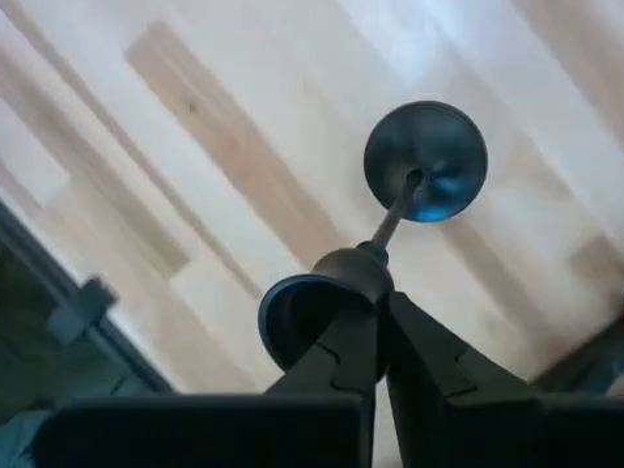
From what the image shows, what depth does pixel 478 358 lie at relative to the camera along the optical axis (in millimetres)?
67

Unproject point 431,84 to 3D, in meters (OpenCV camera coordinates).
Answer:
(0.078, -0.098, 0.277)

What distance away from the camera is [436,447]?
0.198 ft

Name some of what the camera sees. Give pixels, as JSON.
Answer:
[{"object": "black candle stick holder", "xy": [424, 164]}]

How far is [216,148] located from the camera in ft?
0.992

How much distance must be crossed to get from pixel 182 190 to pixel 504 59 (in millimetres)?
234

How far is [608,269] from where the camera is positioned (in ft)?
0.902

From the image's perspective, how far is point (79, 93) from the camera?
0.311 metres

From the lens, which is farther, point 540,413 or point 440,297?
point 440,297

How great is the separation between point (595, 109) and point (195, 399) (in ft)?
1.027

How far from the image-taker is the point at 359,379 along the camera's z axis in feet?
0.205

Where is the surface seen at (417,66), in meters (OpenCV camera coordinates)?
(0.070, -0.110, 0.277)

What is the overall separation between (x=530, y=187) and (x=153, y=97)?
26.4 cm

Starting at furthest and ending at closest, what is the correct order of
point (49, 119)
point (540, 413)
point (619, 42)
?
1. point (49, 119)
2. point (619, 42)
3. point (540, 413)

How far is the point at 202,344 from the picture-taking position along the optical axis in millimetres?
322

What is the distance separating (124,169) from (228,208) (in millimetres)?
80

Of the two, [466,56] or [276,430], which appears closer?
[276,430]

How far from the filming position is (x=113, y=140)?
12.28 inches
